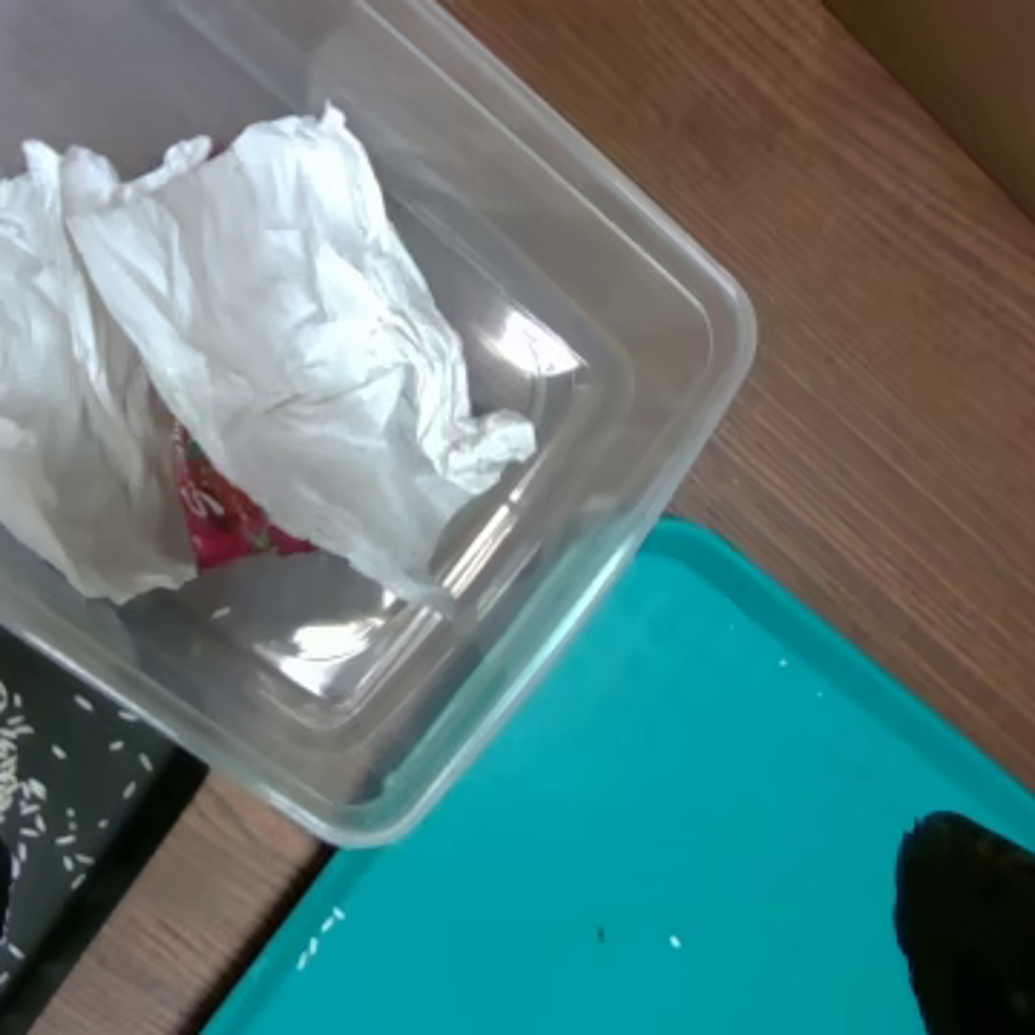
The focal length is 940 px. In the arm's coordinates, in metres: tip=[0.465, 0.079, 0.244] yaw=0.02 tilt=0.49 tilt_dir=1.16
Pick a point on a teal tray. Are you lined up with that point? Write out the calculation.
Teal tray: at (636, 886)
Spot straight below the gripper: (311, 604)
Gap right in the picture ≈ 0.125 m
Gap up in the picture ≈ -0.112 m
Picture right, in the arm's axes = (cos(yaw), sin(yaw)) = (cos(0.02), sin(0.02)) = (1.000, 0.020)
Picture up, in the arm's axes = (-sin(yaw), cos(yaw)) = (-0.020, 1.000)
Move = gap right × picture right + gap up × picture up = 0.125 × (1.000, 0.020) + (-0.112) × (-0.020, 1.000) = (0.127, -0.110) m
Goal = tip + move = (0.465, 0.079) + (0.127, -0.110) = (0.592, -0.031) m
Distance to move = √(0.127² + (-0.110)²) = 0.168 m
Lined up (within 0.02 m)? 0.168 ≥ 0.02, so no
